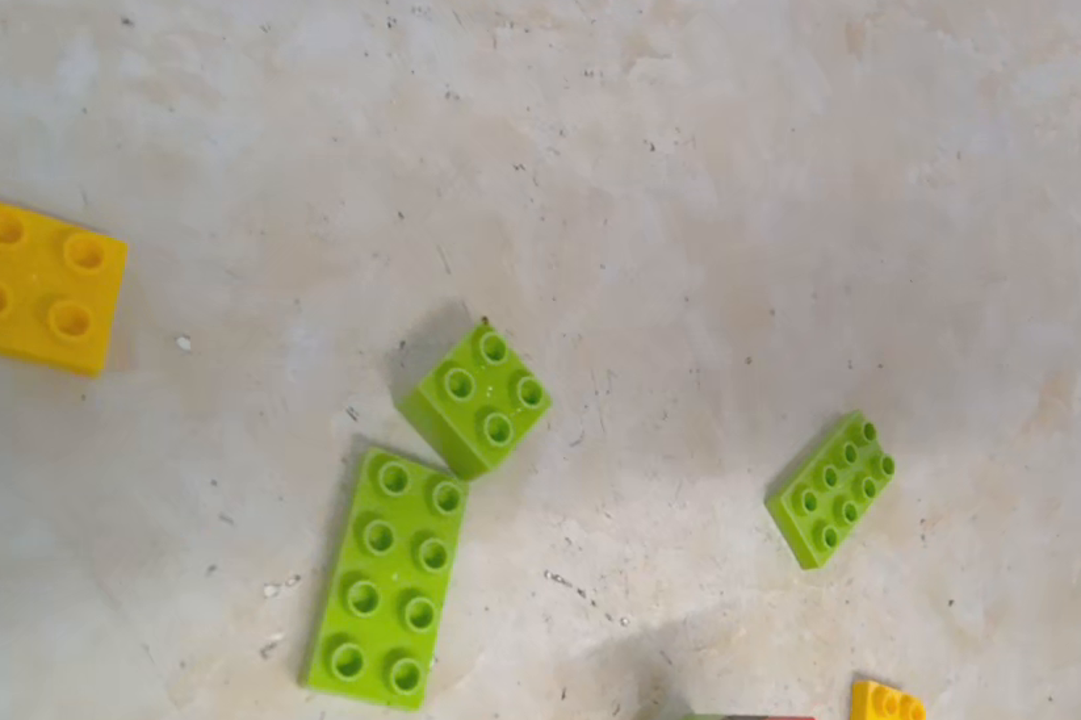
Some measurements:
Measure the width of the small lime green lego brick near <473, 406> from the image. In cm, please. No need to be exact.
3
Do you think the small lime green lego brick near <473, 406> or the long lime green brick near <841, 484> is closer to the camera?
small lime green lego brick
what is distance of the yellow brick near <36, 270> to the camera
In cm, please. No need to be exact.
20
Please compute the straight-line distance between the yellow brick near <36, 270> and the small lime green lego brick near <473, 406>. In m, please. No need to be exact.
0.11
